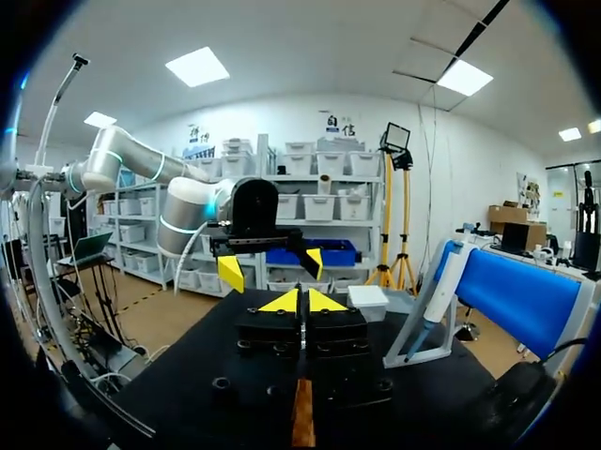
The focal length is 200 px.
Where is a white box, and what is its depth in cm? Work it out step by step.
Position in the image: (317, 205)
Opposite edges: (305, 207), (333, 208)
Apparent span = √((333 - 305)² + (208 - 207)²) = 28 px
Physical span ≈ 25.0 cm
Distance from the camera = focal length · physical span / apparent span = 200 · 25.0 / 28 = 178.6 cm
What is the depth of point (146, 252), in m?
2.322
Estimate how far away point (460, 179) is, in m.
2.169
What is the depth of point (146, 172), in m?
0.490
